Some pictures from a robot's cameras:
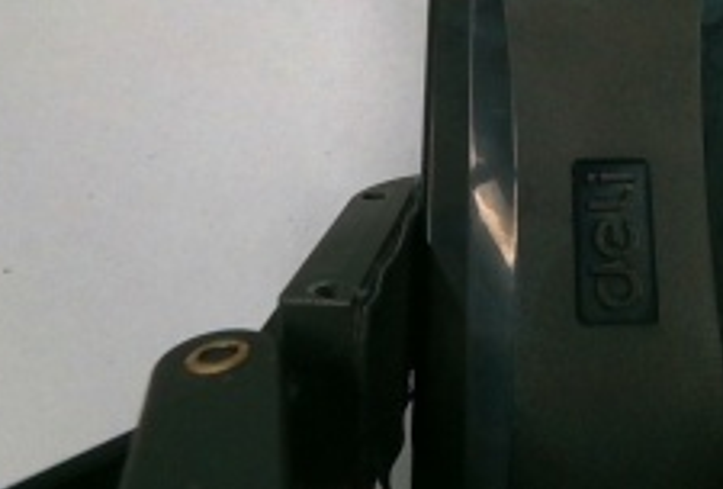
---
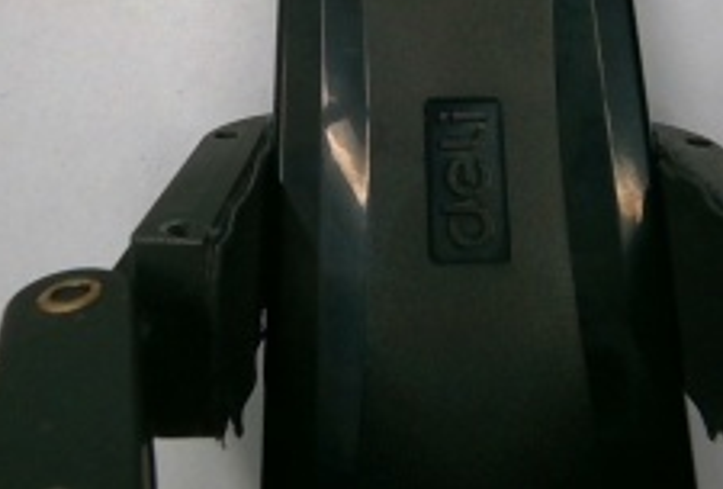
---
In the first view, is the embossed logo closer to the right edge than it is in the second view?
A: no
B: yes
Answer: B
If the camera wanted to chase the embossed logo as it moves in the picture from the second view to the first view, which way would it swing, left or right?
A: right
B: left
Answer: A
